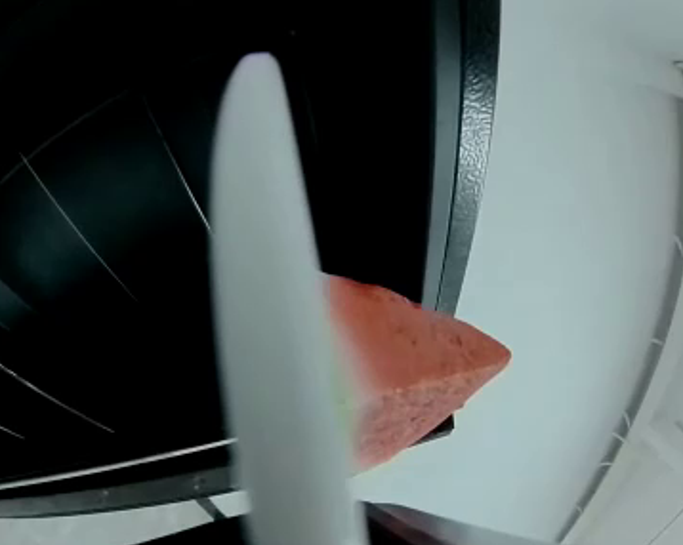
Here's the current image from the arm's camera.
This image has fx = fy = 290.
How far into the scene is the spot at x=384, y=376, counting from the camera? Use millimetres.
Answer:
Somewhere near 80mm.
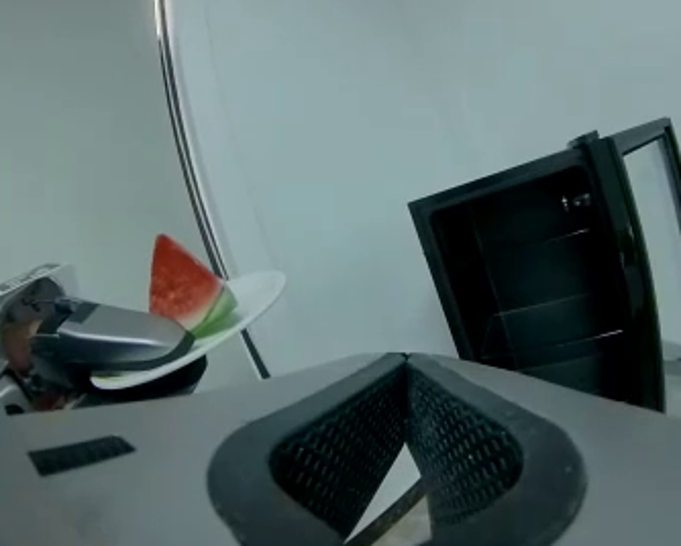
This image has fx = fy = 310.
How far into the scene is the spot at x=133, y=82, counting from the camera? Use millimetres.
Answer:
Somewhere near 807mm.
